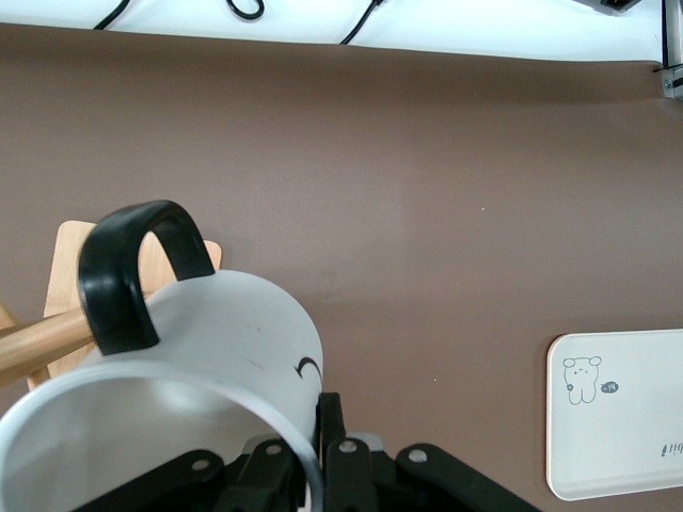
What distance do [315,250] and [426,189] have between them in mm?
156

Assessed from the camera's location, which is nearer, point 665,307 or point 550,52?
point 550,52

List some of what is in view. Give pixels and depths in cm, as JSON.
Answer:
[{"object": "cup", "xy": [213, 352], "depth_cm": 11.3}]

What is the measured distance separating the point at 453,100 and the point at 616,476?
21.66 inches

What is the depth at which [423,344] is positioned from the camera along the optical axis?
50.2 centimetres

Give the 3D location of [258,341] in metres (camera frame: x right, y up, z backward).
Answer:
(-0.027, -0.025, -0.128)

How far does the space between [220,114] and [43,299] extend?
0.869ft

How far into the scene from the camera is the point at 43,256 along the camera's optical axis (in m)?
0.417

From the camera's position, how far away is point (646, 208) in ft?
1.886

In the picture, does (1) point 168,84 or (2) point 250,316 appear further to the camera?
(1) point 168,84

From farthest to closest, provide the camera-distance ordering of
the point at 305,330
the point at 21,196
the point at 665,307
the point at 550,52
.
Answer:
the point at 665,307 → the point at 550,52 → the point at 21,196 → the point at 305,330

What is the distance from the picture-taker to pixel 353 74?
48.7 cm

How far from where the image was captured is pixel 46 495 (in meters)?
0.125

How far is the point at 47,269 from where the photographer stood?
417 mm

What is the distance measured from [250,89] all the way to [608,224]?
0.498 m

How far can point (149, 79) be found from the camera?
43.9 cm

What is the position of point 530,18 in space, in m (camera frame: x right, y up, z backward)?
(0.244, 0.318, -0.538)

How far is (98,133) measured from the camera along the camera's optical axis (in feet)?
1.404
